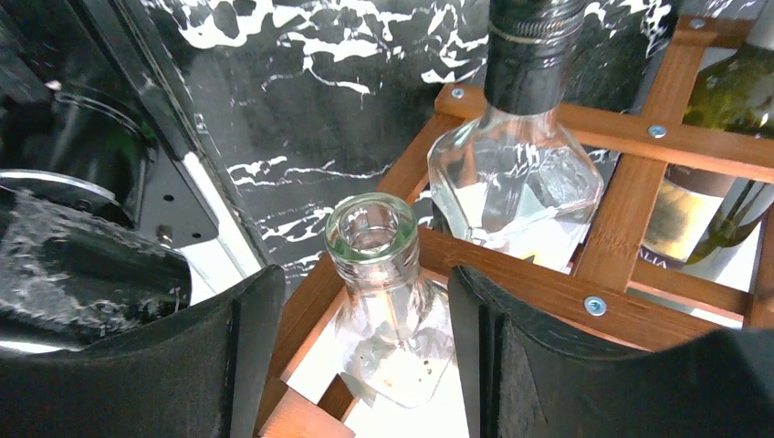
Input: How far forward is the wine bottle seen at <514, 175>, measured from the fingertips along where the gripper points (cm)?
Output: 3.7 cm
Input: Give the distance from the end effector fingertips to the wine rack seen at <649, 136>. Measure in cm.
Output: 15.4 cm
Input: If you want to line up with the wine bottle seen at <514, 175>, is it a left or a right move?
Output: right
